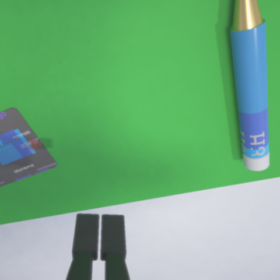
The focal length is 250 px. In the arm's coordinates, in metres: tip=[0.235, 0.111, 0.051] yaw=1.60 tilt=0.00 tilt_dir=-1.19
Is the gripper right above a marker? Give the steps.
Marker: at (251, 82)
Spot straight below the gripper: (103, 140)
Error right in the picture ~ 0.076 m
Error up in the picture ~ 0.051 m
Picture right, in the arm's axes = (cos(yaw), sin(yaw)) = (cos(1.60), sin(1.60)) = (-0.029, 1.000)
Picture up, in the arm's axes = (-sin(yaw), cos(yaw)) = (-1.000, -0.029)
Move = error right * picture right + error up * picture up = 0.076 * (-0.029, 1.000) + 0.051 * (-1.000, -0.029) = (-0.053, 0.075) m
New position = tip + move = (0.235, 0.111) + (-0.053, 0.075) = (0.182, 0.186) m
Distance to move = sqrt((-0.053)**2 + 0.075**2) = 0.092 m
Lined up (within 0.02 m)? 0.092 >= 0.02, so no
